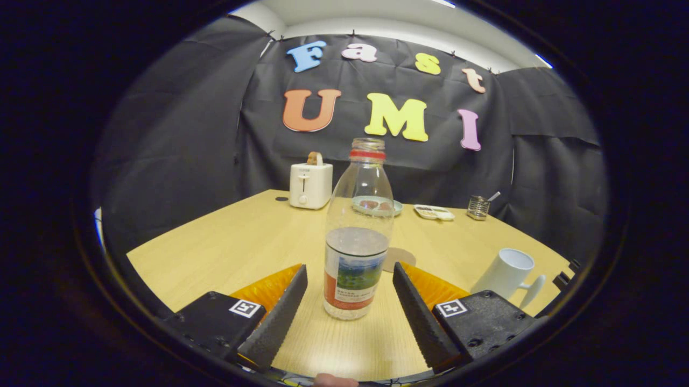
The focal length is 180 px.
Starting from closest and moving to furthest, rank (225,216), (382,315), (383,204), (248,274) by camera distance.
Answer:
(383,204)
(382,315)
(248,274)
(225,216)

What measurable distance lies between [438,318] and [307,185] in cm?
55.5

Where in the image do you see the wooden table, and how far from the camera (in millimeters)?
(226,253), 270 millimeters

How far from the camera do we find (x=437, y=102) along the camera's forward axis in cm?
82.7

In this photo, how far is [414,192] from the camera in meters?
0.89

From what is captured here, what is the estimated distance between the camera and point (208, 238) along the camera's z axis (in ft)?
0.98

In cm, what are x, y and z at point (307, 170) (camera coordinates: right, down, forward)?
(-13.6, -11.2, 55.9)

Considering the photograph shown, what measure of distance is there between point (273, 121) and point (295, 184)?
549 millimetres

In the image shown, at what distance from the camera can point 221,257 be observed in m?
0.25

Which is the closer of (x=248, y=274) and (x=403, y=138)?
(x=248, y=274)

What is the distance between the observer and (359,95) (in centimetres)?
81.7

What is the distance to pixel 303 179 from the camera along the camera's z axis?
562mm

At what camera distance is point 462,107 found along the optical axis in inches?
32.44

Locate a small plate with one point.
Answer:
[377,205]

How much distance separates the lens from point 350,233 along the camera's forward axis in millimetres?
141

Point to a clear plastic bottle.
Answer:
(357,236)

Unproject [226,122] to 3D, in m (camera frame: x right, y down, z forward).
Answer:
(-0.655, -0.475, 0.681)

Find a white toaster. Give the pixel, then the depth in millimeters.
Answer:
(309, 185), 570 millimeters

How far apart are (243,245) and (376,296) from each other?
0.918 feet

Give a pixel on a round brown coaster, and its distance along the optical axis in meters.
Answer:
(401, 256), 0.340 meters

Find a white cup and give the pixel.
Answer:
(507, 274)

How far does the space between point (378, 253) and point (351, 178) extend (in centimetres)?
7.8

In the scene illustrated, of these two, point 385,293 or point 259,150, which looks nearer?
point 385,293
